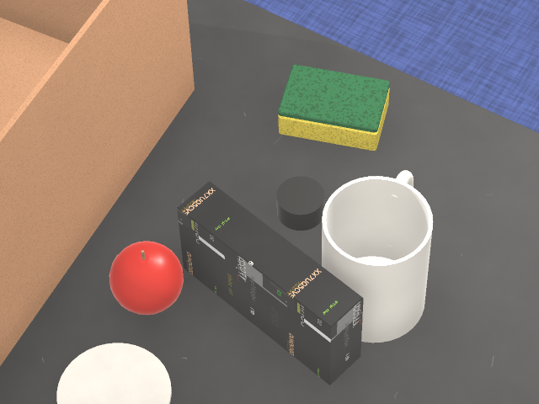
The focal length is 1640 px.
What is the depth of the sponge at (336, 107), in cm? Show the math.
Actual size ≈ 9.1 cm
Endpoints: (282, 97), (384, 116)
Apparent size = √((384 − 282)² + (116 − 97)²) = 104 px
Distance from the camera = focal length × actual size ÷ apparent size = 1640 × 9.1 ÷ 104 = 143.5 cm
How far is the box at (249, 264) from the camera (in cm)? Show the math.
Actual size ≈ 18.5 cm
Endpoints: (177, 206), (360, 352)
Apparent size = √((360 − 177)² + (352 − 206)²) = 234 px
Distance from the camera = focal length × actual size ÷ apparent size = 1640 × 18.5 ÷ 234 = 129.7 cm
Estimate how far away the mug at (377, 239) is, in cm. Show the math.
Actual size ≈ 13.7 cm
Endpoints: (377, 176), (377, 342)
Apparent size = 342 − 176 = 166 px
Distance from the camera = focal length × actual size ÷ apparent size = 1640 × 13.7 ÷ 166 = 135.3 cm
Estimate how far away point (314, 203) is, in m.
1.381
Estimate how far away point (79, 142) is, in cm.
130.1
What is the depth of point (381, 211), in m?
1.319
